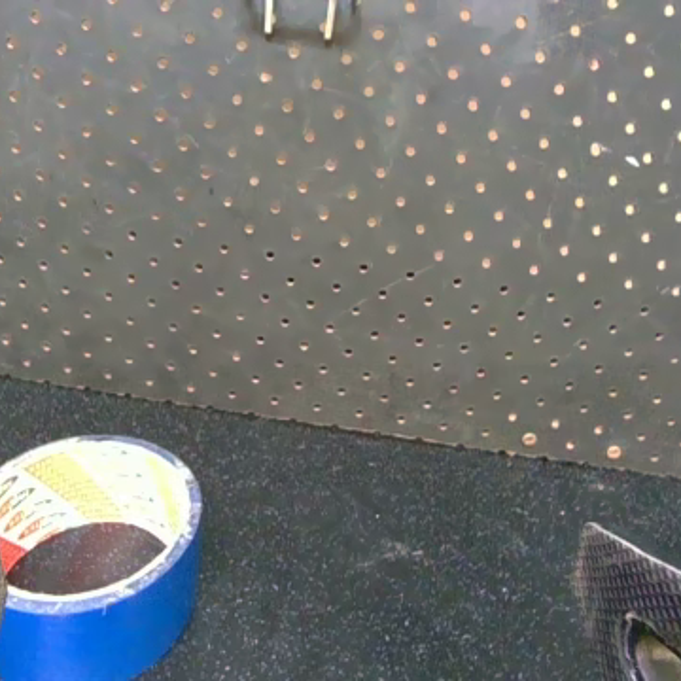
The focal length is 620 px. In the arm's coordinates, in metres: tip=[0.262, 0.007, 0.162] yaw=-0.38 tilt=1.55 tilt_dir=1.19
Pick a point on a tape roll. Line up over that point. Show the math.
Tape roll: at (84, 534)
Where the gripper would land: below the picture
Error right in the picture ≈ -0.081 m
Error up in the picture ≈ 0.135 m
Picture right, in the arm's axes = (cos(yaw), sin(yaw)) = (cos(-0.38), sin(-0.38)) = (0.929, -0.371)
Picture up, in the arm's axes = (-sin(yaw), cos(yaw)) = (0.371, 0.929)
Move = error right × picture right + error up × picture up = -0.081 × (0.929, -0.371) + 0.135 × (0.371, 0.929) = (-0.025, 0.155) m
Goal = tip + move = (0.262, 0.007) + (-0.025, 0.155) = (0.237, 0.162) m
Distance to move = √((-0.025)² + 0.155²) = 0.157 m
Already lined up (within 0.02 m)? 0.157 ≥ 0.02, so no
